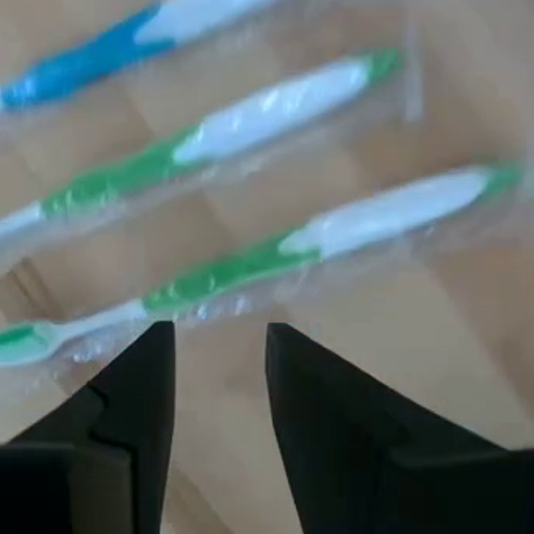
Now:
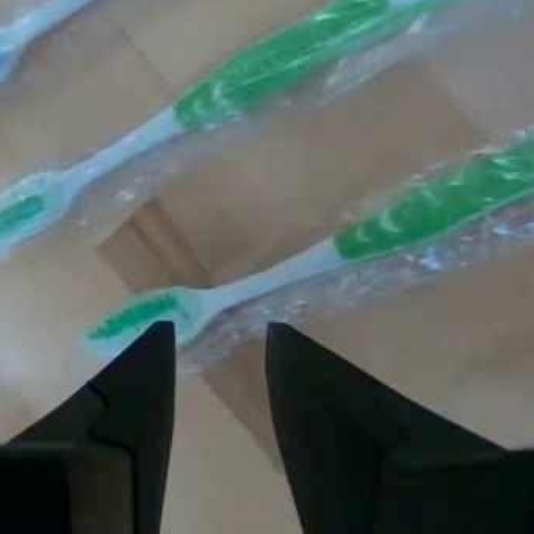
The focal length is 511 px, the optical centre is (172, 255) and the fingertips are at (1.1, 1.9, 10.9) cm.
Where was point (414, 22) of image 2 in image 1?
[203, 170]
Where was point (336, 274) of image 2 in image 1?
[143, 319]
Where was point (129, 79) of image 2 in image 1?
[12, 175]
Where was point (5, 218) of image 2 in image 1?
out of view
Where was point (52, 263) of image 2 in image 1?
out of view
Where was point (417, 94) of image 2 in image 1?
[198, 211]
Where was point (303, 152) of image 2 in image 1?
[125, 241]
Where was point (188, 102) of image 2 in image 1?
[50, 201]
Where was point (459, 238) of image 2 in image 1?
[216, 302]
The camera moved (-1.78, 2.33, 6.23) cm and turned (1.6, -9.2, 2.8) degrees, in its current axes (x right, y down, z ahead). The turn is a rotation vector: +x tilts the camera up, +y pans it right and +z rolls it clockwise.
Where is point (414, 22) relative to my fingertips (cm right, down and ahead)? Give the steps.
Same point in image 1: (203, 170)
Lens distortion: small
With the camera's turn undone = (203, 170) rotated by (-1.6, 9.2, -2.8) degrees = (283, 179)
Parallax in y = 179 − 22 = 157 px
Pixels from centre = 179 − 255 = -76 px
Depth = (focal length × move down − pixels from centre × move ahead) / parallax = (511 × 2.33 − (-76) × 6.23) / 157 = (1190.63 − (-473.48)) / 157 = 1664.11 / 157 = 10.6 cm
Right of the camera = (x − centre x) × depth / focal length = (414 − 172) × 10.6 / 511 = 5.0 cm
Down from the camera = (y − centre y) × depth / focal length = (22 − 255) × 10.6 / 511 = -4.8 cm
From the fingertips = (right, down, depth) − fingertips = (5.0, -4.8, 10.6) − (1.1, 1.9, 10.9) = (3.9, -6.7, -0.3) cm
Between the fingers? no
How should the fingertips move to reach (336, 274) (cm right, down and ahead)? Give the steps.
Same point in image 1: (143, 319)
Lens distortion: small
With the camera's turn undone = (143, 319) rotated by (-1.6, 9.2, -2.8) degrees = (229, 333)
Parallax in x = 229 − 336 = -107 px
Pixels from centre = 229 − 172 = 57 px
Depth = (focal length × move right − pixels from centre × move ahead) / parallax = (511 × (-1.78) − 57 × 6.23) / (-107) = (-909.58 − 355.11) / (-107) = -1264.69 / (-107) = 11.8 cm
Right of the camera = (x − centre x) × depth / focal length = (336 − 172) × 11.8 / 511 = 3.8 cm
Down from the camera = (y − centre y) × depth / focal length = (274 − 255) × 11.8 / 511 = 0.4 cm
From the fingertips = (right, down, depth) − fingertips = (3.8, 0.4, 11.8) − (1.1, 1.9, 10.9) = (2.7, -1.5, 0.9) cm
Between the fingers? maybe
